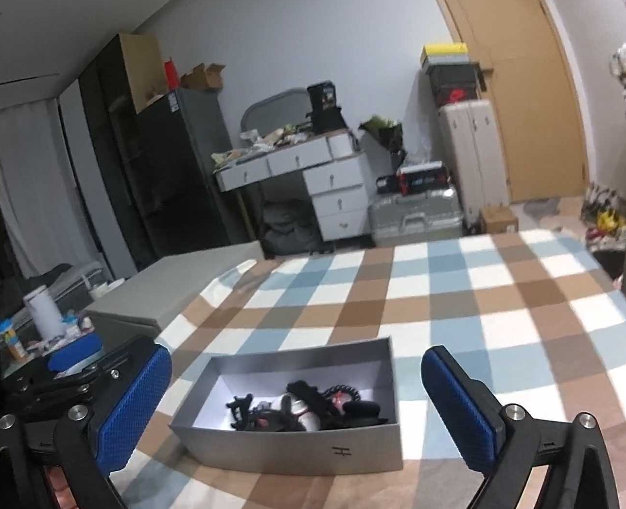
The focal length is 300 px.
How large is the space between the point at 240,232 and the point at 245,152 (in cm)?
60.1

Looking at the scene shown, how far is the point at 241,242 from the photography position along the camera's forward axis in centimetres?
219.5

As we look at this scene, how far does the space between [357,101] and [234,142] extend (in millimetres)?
1043

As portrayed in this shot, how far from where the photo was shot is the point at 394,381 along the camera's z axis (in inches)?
7.60

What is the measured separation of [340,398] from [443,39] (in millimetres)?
2227

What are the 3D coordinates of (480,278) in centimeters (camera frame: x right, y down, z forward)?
(24.7, 3.4, 39.1)

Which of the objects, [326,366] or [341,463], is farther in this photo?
[326,366]

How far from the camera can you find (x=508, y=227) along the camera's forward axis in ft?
3.949

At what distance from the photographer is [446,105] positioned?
136.1cm

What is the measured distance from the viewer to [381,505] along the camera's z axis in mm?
153

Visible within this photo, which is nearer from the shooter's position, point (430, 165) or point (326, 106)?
point (430, 165)

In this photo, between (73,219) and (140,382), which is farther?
(73,219)

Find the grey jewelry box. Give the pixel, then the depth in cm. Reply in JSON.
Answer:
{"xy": [341, 451], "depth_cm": 17.3}

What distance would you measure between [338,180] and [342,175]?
0.123ft

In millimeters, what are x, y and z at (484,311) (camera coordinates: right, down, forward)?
(214, 69, 324)

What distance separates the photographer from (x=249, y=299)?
55.4cm

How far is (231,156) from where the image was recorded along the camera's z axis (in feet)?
6.668

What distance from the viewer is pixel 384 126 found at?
1686 millimetres
